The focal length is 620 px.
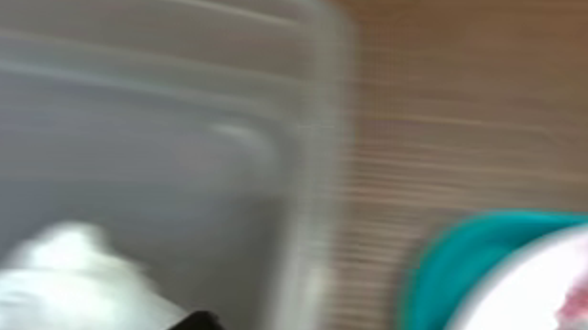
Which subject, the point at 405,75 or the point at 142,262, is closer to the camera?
the point at 142,262

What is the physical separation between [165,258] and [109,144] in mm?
58

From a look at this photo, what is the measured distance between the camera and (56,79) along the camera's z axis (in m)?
0.306

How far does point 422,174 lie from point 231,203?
87 mm

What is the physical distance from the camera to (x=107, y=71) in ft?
1.005

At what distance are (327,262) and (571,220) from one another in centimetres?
11.4

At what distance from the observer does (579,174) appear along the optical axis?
0.286 m

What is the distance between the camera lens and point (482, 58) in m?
0.304

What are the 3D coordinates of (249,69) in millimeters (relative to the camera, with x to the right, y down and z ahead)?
(-20, -46, 306)

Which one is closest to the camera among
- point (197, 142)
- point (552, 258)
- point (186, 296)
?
point (552, 258)

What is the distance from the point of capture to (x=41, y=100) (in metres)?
0.303

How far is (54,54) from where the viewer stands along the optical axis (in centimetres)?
30.9

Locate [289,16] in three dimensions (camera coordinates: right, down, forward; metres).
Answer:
(-0.002, -0.074, 0.313)

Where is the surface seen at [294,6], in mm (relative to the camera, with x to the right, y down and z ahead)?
(1, -80, 314)

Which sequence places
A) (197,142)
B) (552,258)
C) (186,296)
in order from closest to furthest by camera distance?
(552,258), (186,296), (197,142)

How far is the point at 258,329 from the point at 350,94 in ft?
0.375

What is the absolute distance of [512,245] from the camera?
0.274 meters

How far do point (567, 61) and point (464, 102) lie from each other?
0.205 ft

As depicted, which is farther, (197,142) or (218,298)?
(197,142)

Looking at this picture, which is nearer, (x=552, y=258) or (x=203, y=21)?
(x=552, y=258)

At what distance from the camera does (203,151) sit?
0.294 meters

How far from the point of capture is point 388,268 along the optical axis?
27.7 cm

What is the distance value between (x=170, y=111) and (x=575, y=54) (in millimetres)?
205
